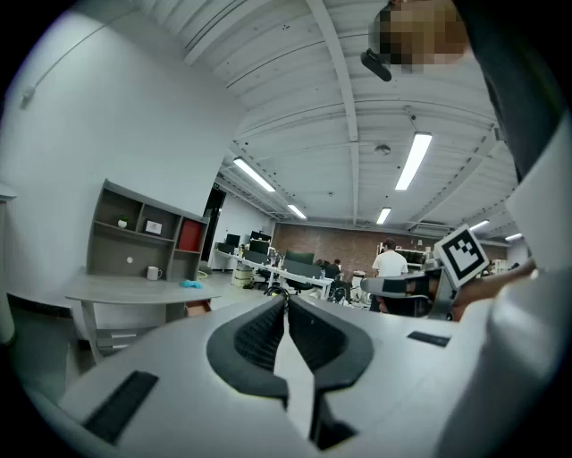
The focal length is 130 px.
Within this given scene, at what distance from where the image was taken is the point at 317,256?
5.206 meters

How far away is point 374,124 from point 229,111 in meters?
1.860

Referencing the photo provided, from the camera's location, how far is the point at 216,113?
1.125m

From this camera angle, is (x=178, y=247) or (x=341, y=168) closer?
(x=178, y=247)

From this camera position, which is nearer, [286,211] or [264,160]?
[264,160]

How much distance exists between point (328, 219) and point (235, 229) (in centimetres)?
361.9

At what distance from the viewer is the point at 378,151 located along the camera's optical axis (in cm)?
135.8

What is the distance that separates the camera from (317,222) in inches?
212.18

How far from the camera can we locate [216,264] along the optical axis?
4165 millimetres

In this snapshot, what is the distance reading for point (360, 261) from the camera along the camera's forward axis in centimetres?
461.6

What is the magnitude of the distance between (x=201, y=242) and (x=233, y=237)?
9.532ft

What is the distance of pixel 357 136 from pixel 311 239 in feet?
14.364

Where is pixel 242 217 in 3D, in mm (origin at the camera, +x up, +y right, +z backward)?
(426, -1667, -5048)

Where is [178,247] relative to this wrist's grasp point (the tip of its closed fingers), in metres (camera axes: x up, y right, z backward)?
(-0.111, -0.961, -0.893)

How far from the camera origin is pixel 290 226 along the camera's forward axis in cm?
603.6

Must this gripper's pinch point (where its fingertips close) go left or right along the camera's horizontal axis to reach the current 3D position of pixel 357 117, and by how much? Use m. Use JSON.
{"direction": "right", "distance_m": 0.922}

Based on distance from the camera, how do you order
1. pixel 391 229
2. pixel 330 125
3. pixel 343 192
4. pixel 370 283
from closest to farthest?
1. pixel 370 283
2. pixel 330 125
3. pixel 343 192
4. pixel 391 229

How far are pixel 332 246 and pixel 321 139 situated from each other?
4072mm

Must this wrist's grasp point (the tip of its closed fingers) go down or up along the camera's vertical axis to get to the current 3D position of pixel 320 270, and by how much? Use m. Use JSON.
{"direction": "down", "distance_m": 0.721}

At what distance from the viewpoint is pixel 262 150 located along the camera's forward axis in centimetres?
236.9

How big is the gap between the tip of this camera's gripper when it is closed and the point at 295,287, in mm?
3273

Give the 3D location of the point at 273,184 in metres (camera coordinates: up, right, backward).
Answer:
(1.202, -0.323, -3.548)

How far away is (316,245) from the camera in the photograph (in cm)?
533.0

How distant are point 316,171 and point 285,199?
5.174ft

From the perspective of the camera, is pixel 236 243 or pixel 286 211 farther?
pixel 286 211

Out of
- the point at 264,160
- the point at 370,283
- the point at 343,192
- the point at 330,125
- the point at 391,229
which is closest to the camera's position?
the point at 370,283

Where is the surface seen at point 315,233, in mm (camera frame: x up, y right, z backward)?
(-175, 1212, -5491)
